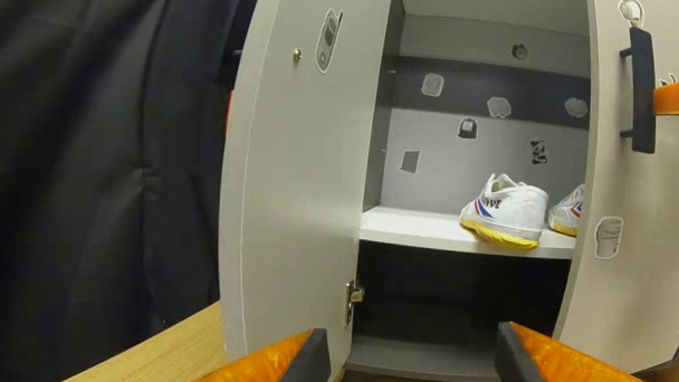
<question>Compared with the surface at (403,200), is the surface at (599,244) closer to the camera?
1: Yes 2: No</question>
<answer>1</answer>
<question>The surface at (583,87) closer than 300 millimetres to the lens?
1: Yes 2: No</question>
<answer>2</answer>
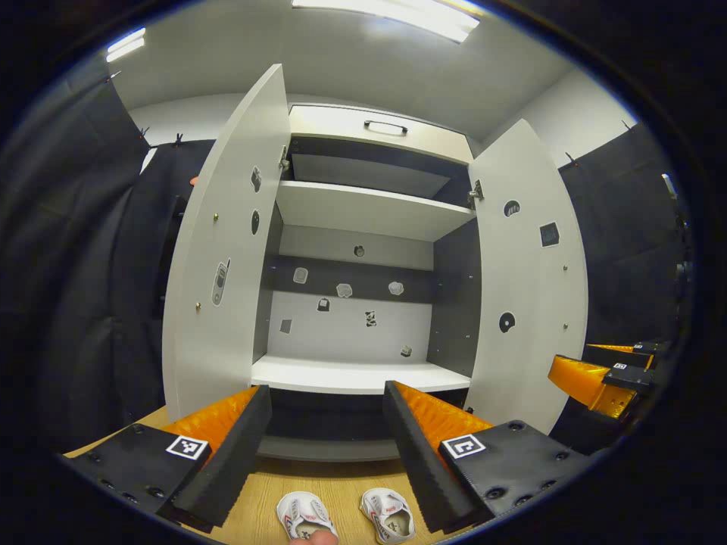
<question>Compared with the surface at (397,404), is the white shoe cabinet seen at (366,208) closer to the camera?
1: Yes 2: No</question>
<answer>2</answer>
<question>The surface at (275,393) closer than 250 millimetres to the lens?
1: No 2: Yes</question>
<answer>1</answer>
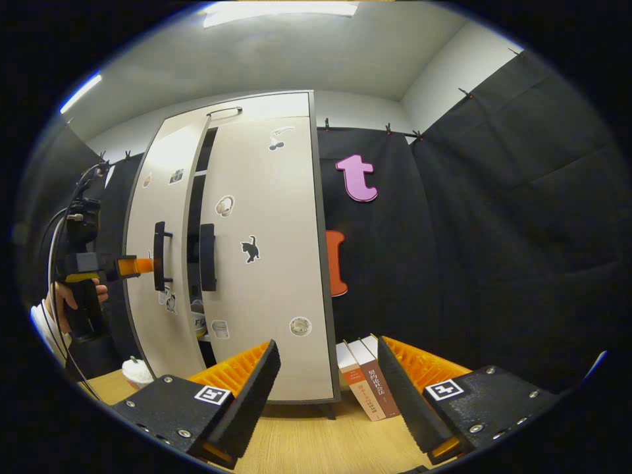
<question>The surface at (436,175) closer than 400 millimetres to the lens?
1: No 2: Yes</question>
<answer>1</answer>
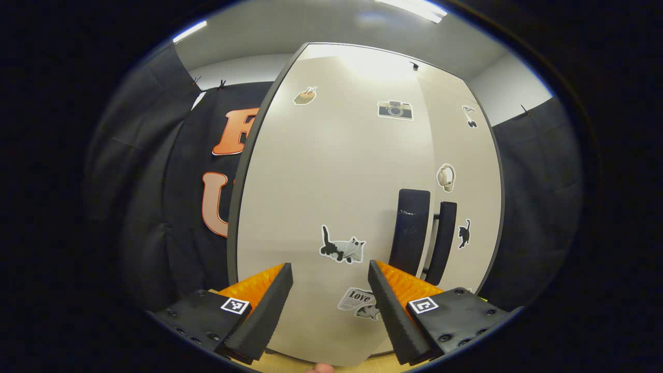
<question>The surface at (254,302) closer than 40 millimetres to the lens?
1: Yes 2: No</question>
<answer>2</answer>
